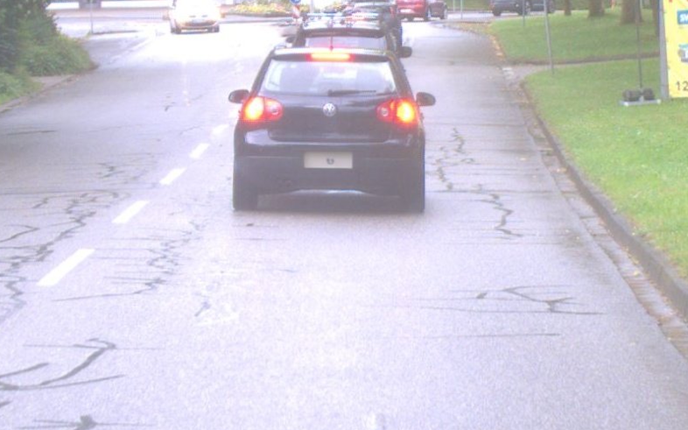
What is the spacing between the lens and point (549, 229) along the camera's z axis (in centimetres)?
2427

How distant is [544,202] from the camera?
90.4 ft

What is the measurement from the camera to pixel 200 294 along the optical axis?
18.0m

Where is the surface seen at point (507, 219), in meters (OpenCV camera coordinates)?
(1.38, 0.04, 25.36)

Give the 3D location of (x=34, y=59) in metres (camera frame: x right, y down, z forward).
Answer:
(-6.50, -3.23, 63.08)

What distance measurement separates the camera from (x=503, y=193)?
29.0 meters

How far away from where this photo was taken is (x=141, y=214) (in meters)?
25.4

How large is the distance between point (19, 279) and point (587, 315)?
13.5 feet

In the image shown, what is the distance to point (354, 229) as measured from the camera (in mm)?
23836

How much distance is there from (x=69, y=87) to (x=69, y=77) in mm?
3758

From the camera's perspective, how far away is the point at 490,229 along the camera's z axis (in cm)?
2418

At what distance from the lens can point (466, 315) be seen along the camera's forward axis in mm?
16960

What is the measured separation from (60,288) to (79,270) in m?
1.47

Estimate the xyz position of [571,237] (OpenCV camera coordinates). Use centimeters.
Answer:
(175, 18, 2319)

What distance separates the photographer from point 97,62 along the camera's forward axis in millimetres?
76432
